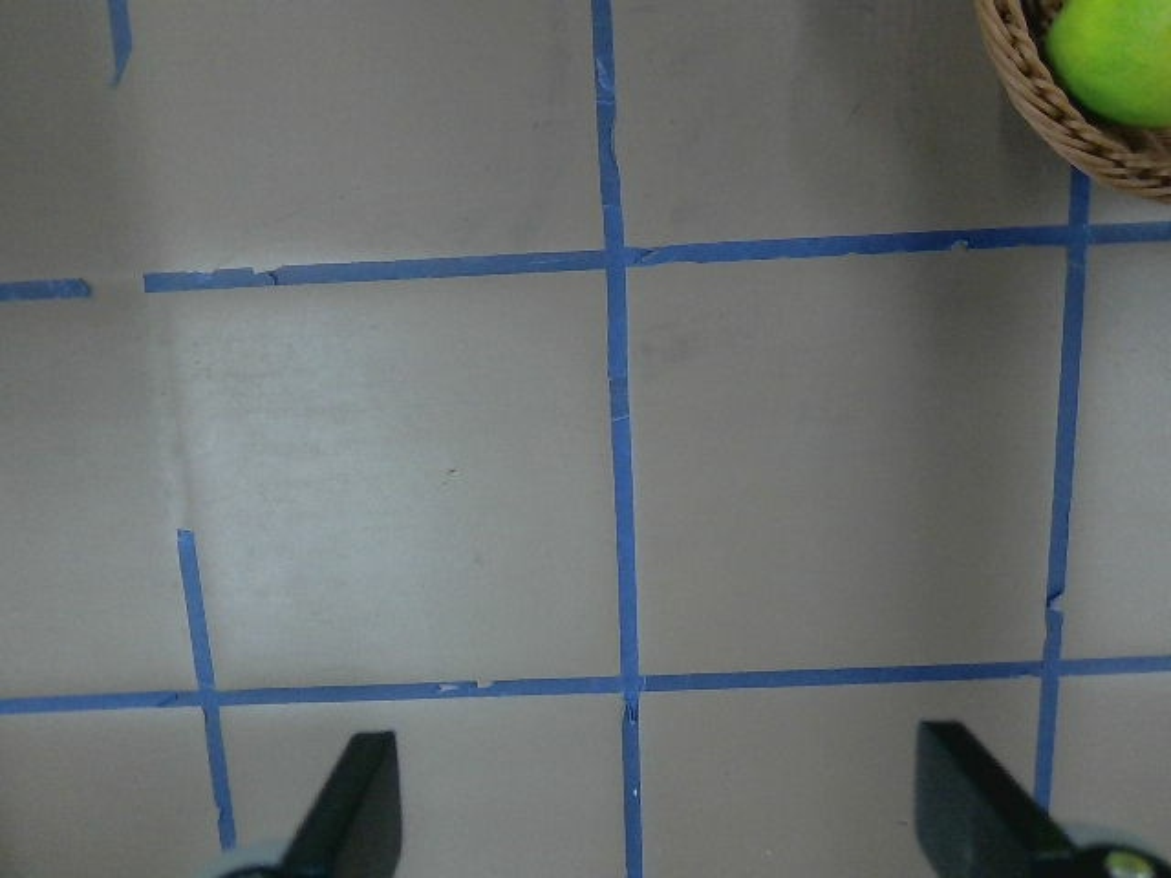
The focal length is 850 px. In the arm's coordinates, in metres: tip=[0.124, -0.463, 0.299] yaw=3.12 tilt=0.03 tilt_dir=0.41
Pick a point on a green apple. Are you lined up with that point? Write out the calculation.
Green apple: at (1107, 46)
Where the gripper would land: (627, 476)
Gap right in the image ≈ 0.202 m
Gap up in the image ≈ 0.190 m
Image right, in the arm's axes = (cos(yaw), sin(yaw)) = (cos(3.12), sin(3.12)) = (-1.000, 0.022)
Image up, in the arm's axes = (-sin(yaw), cos(yaw)) = (-0.022, -1.000)
Move = gap right × image right + gap up × image up = 0.202 × (-1.000, 0.022) + 0.190 × (-0.022, -1.000) = (-0.206, -0.186) m
New position = tip + move = (0.124, -0.463) + (-0.206, -0.186) = (-0.082, -0.649) m
Length of the move = √((-0.206)² + (-0.186)²) = 0.278 m
Lined up (within 0.02 m)? 0.278 ≥ 0.02, so no
